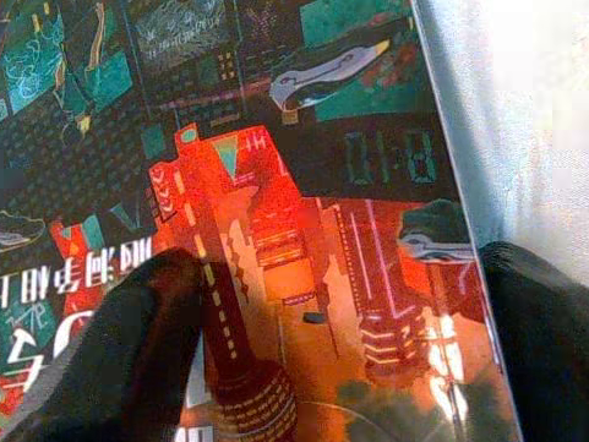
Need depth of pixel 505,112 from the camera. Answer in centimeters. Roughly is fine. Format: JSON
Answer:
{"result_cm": 10}
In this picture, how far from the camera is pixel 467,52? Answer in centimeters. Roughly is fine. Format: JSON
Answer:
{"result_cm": 11}
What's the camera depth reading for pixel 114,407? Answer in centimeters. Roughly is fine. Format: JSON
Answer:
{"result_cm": 6}
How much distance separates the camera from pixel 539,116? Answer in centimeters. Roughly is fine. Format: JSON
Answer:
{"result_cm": 10}
